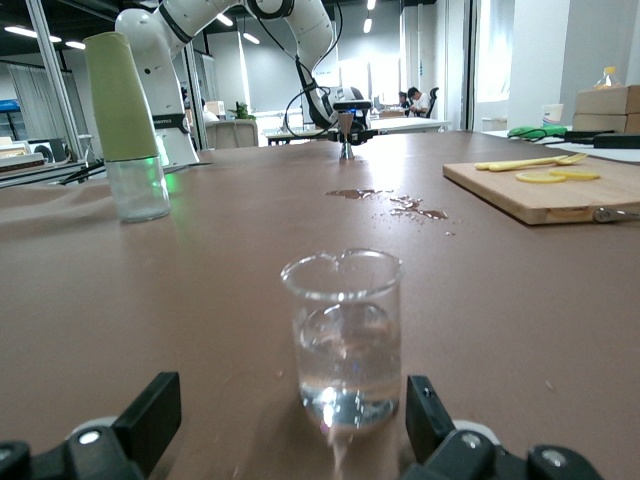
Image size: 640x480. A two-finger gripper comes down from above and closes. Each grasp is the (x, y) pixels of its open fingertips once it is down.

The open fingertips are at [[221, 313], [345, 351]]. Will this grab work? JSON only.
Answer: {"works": false, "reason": "finger_hits_object"}

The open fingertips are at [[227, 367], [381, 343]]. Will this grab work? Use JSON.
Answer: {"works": false, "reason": "finger_hits_object"}

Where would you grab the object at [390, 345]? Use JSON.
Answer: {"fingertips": [[263, 359], [435, 341]]}

